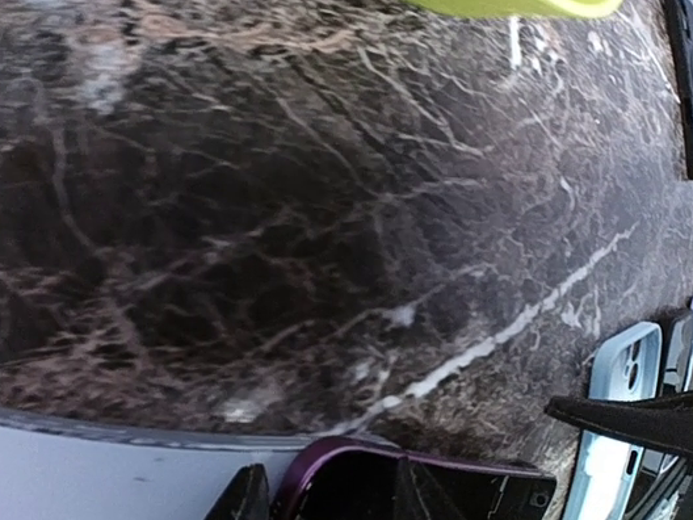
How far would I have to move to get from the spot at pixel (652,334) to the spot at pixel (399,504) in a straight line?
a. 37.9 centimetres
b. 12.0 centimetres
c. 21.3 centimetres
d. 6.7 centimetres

c

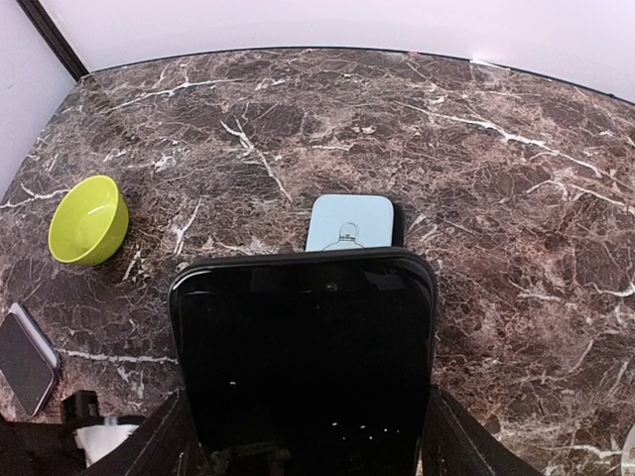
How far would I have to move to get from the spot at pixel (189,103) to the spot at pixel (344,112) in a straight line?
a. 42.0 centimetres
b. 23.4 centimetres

b

